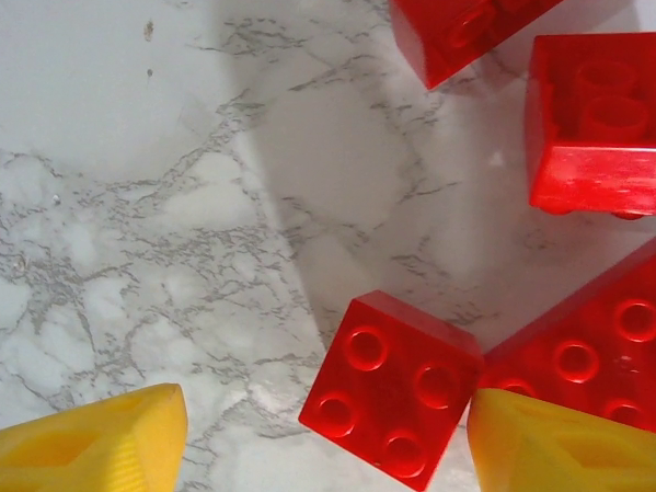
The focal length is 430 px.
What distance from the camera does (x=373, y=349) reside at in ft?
0.301

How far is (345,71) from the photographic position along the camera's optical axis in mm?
139

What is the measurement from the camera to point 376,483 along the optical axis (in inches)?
5.15

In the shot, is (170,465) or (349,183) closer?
(170,465)

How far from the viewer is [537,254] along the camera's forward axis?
122mm

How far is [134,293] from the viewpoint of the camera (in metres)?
0.156

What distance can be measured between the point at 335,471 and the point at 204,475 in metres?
0.046

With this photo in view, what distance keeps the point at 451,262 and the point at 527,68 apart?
0.199ft

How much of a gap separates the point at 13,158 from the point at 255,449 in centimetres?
15.0

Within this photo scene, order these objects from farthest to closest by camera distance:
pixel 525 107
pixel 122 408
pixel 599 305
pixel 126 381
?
pixel 126 381 > pixel 525 107 > pixel 599 305 > pixel 122 408

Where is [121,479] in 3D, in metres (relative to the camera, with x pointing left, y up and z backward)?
(0.032, -0.036, -0.067)

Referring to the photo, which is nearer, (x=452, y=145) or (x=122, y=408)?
(x=122, y=408)

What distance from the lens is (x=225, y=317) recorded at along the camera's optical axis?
146mm

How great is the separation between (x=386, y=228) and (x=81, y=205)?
117 mm

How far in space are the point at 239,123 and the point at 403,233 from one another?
0.223 feet

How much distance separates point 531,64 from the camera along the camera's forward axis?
0.117m

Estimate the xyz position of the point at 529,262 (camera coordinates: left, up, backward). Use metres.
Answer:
(-0.057, -0.005, -0.123)

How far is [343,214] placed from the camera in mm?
137

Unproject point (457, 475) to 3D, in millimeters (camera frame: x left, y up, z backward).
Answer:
(-38, -66, -125)

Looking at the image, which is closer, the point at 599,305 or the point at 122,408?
the point at 122,408

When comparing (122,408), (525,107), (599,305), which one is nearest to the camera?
(122,408)

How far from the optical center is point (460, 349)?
0.298ft

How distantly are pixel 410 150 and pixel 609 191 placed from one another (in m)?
0.056
